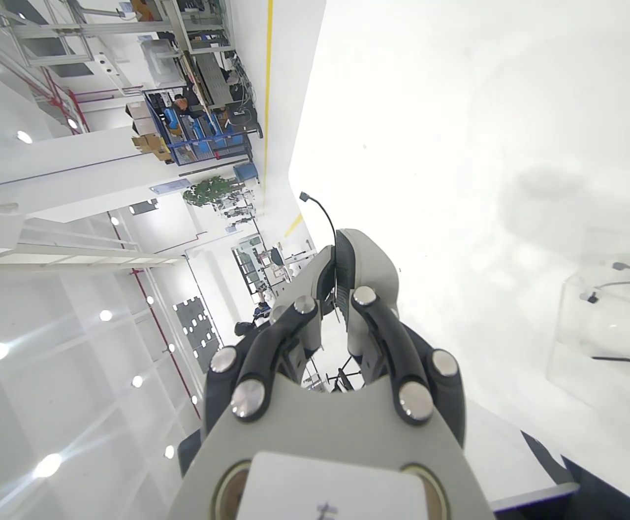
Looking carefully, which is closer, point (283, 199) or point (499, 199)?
point (499, 199)

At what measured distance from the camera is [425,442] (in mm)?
52

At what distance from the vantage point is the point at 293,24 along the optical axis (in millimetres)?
1631

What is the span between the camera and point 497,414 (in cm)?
28.8

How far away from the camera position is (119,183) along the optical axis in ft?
12.69

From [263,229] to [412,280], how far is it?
6010 millimetres

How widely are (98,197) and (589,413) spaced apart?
221.12 inches

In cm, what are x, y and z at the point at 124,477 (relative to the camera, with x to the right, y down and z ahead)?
(-376.3, 420.4, 387.7)

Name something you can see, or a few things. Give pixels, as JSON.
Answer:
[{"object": "black zip tie", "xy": [304, 196]}]

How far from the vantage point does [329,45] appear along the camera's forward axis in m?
0.30

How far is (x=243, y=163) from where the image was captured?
483.3cm

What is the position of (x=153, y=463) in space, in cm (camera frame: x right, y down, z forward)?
(-366.1, 446.0, 442.9)

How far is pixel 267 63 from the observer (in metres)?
2.31

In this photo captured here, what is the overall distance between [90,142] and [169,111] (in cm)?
163.5

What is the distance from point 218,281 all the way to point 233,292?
1.620 ft

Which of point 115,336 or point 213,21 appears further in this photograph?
point 115,336

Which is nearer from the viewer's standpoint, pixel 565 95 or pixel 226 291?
pixel 565 95

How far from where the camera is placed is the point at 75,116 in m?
4.54
